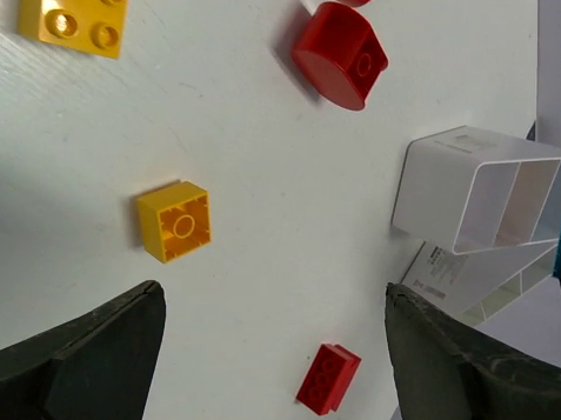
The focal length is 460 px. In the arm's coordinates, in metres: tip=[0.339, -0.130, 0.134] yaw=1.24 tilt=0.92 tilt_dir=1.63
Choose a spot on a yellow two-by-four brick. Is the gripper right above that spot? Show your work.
Yellow two-by-four brick: pixel (72, 7)
Spot straight below the gripper: (81, 187)
Gap right in the picture ≈ 0.005 m
Gap up in the picture ≈ 0.077 m
Picture right, in the arm's axes = (cos(yaw), sin(yaw)) = (cos(1.24), sin(1.24)) = (0.325, 0.946)
Picture up, in the arm's axes = (-sin(yaw), cos(yaw)) = (-0.946, 0.325)
Move = gap right × picture right + gap up × picture up = 0.005 × (0.325, 0.946) + 0.077 × (-0.946, 0.325) = (-0.071, 0.030) m
Target = tip + move = (0.339, -0.130) + (-0.071, 0.030) = (0.268, -0.100) m
Distance to move = √((-0.071)² + 0.030²) = 0.077 m
Lined up (within 0.02 m)? 0.077 ≥ 0.02, so no
